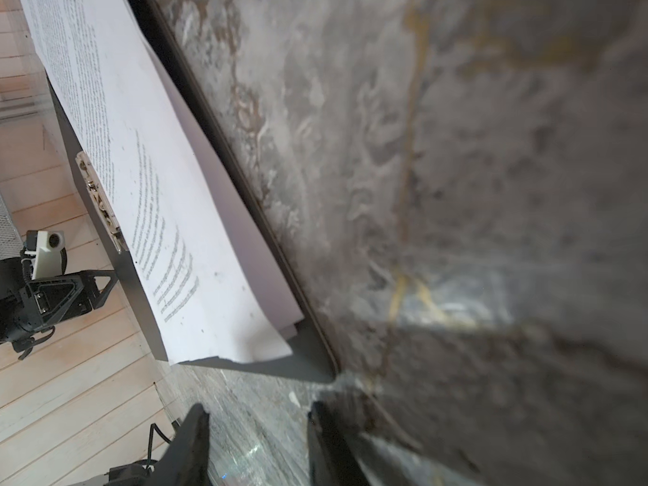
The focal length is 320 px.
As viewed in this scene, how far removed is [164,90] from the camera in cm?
8.1

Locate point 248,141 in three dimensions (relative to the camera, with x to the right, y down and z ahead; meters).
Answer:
(-0.019, -0.023, 0.074)

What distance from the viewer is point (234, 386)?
0.16 m

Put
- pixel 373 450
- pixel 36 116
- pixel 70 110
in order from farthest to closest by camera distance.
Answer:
pixel 36 116, pixel 70 110, pixel 373 450

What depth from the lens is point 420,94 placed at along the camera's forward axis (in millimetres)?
44

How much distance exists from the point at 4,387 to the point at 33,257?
424 millimetres

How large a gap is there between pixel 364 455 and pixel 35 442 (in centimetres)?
93.2

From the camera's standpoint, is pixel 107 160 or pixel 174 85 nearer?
pixel 174 85

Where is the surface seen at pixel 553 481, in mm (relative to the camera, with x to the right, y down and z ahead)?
(31, 31, 53)

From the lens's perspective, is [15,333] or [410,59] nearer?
[410,59]

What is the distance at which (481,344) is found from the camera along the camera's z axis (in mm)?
52

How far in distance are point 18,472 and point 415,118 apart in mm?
1014

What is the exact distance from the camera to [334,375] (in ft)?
0.27

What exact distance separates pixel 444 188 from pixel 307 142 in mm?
26

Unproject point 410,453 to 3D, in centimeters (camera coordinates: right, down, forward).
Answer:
(1.8, 4.3, 7.4)

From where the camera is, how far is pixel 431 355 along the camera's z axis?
60mm

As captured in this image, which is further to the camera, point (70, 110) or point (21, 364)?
point (21, 364)

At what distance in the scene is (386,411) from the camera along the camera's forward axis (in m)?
0.07

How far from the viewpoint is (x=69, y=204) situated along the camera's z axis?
2.247 ft

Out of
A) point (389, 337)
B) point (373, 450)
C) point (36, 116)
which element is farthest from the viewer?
point (36, 116)

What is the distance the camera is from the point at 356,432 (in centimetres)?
8.9

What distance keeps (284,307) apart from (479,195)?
0.171 feet

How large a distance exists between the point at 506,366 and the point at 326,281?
34mm
